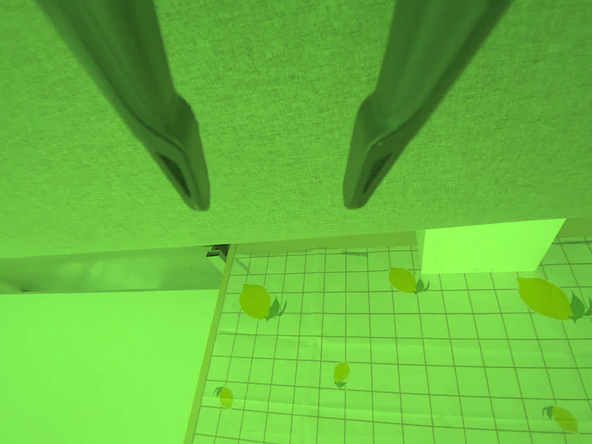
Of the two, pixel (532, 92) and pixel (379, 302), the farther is pixel (379, 302).
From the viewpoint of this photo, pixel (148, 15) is 6.2 cm away.
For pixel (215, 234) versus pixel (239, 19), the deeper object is pixel (215, 234).
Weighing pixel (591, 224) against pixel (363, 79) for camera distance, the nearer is pixel (363, 79).
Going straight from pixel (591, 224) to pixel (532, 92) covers 75.3 cm.
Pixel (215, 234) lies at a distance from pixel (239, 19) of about 18.9 cm.
